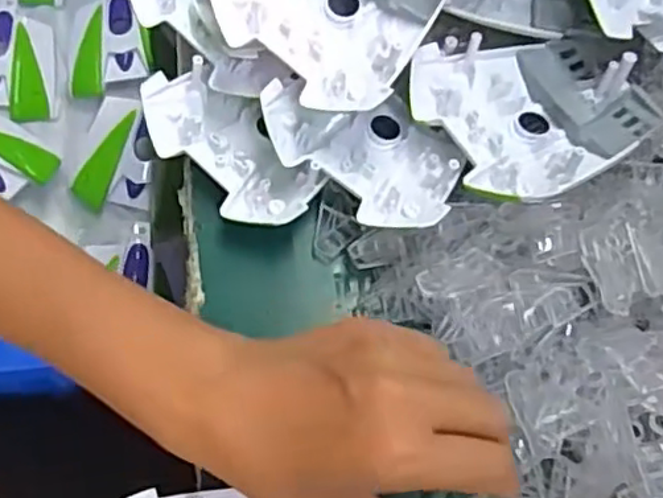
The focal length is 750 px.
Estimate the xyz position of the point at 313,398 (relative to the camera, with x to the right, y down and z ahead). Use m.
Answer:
(-0.007, 0.055, 0.278)

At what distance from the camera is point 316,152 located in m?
0.364

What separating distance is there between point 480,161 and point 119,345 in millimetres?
183

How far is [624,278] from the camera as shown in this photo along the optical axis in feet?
1.110

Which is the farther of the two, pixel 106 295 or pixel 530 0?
pixel 530 0

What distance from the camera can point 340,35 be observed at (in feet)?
1.206

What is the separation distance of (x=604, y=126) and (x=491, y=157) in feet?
0.220

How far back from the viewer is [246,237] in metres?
0.391

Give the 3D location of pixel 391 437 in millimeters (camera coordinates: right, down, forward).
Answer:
(21, 68, 270)

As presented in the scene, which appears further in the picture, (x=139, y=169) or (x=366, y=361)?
(x=139, y=169)

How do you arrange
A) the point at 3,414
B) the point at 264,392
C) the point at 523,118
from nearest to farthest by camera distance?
the point at 264,392, the point at 523,118, the point at 3,414

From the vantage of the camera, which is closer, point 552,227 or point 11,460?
point 552,227

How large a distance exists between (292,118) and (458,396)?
159 mm

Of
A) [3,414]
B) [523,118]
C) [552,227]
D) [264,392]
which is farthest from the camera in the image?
[3,414]

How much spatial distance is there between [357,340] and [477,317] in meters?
0.071

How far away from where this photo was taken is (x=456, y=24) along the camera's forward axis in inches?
15.42

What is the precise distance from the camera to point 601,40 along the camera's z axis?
0.392 meters

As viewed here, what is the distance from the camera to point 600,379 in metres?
0.324

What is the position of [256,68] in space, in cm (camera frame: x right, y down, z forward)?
(-3.9, -9.3, 38.5)

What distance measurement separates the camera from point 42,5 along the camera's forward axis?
63.9cm

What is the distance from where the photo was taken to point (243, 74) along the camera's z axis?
1.270ft

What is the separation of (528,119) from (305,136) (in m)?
0.115

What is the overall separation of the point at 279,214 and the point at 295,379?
0.353 feet
